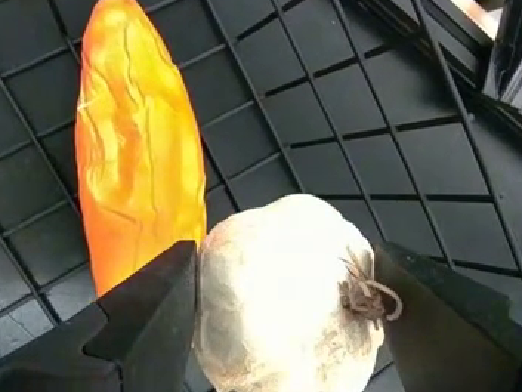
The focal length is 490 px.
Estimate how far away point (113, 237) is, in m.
0.160
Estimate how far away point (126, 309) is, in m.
0.073
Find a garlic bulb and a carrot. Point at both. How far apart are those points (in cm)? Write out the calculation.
Garlic bulb: pixel (289, 302), depth: about 9.7 cm
Carrot: pixel (133, 132), depth: about 16.0 cm
Difference across the image: about 6.2 cm
Depth difference = 16.0 - 9.7 = 6.3 cm
Total distance = sqrt(difference across the image^2 + depth difference^2) = sqrt(6.2^2 + 6.3^2) = 8.8 cm
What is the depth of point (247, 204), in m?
0.210
